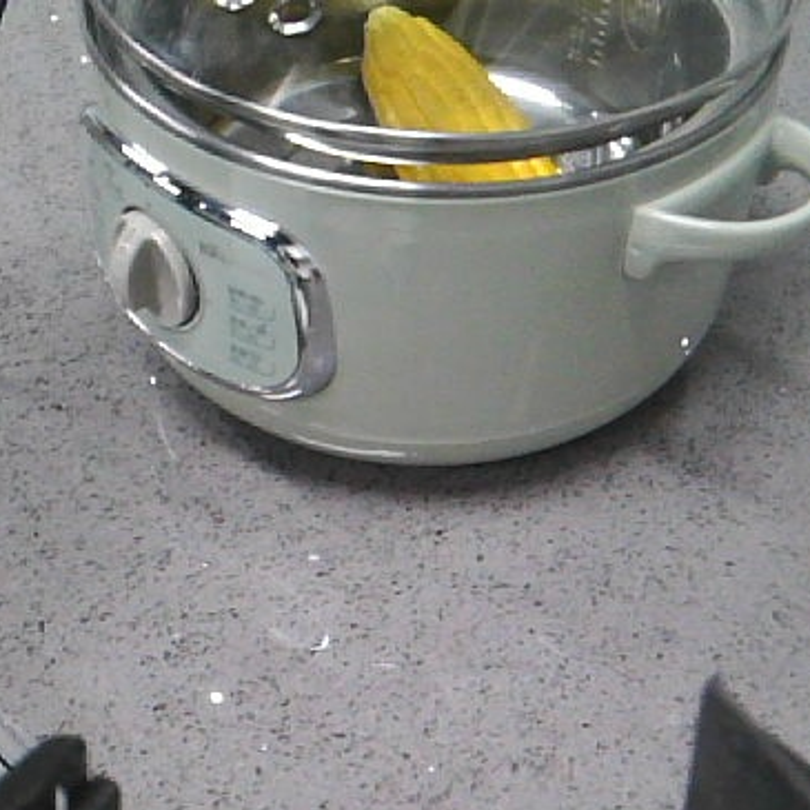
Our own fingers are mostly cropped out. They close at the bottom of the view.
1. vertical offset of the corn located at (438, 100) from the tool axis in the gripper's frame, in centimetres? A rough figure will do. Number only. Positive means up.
7
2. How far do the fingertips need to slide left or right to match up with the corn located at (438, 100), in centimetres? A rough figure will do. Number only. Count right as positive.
2
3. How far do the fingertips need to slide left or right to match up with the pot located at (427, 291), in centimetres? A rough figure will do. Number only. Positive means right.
1
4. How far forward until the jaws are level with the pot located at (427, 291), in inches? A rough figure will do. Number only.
9
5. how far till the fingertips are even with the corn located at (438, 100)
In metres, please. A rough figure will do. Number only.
0.33
